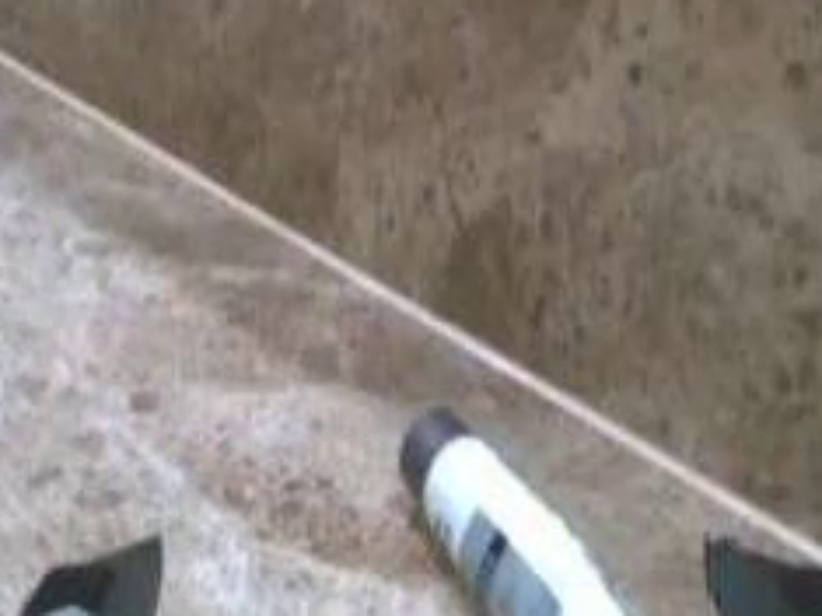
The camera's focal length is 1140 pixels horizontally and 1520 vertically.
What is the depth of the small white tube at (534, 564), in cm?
26.5
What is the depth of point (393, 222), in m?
0.398
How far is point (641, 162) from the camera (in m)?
0.323
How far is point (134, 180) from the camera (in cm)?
47.3
